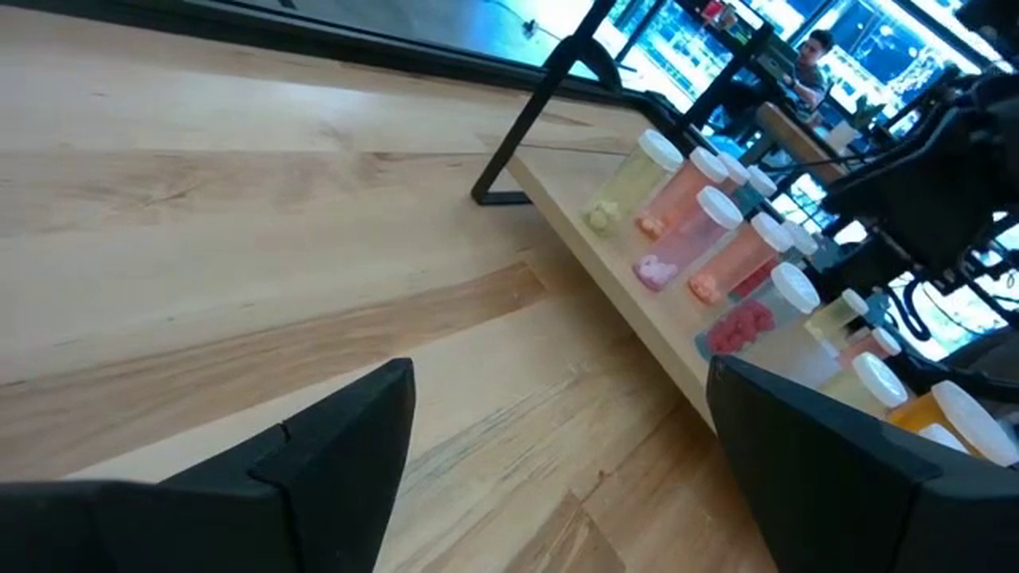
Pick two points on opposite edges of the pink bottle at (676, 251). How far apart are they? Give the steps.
Real span ≈ 6.4 cm
Opposite edges: (644, 284), (728, 199)
Span in the image = sqrt((728 - 644)^2 + (284 - 199)^2) = 120 px
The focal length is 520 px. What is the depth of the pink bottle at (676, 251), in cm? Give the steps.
Distance from the camera = focal length * real span / span in the image = 520 * 6.4 / 120 = 27.7 cm
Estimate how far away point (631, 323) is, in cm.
28.5
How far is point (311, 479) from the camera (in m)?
0.064
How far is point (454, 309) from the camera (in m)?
0.265
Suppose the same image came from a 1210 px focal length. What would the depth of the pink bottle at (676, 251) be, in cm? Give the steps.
Distance from the camera = focal length * real span / span in the image = 1210 * 6.4 / 120 = 64.5 cm
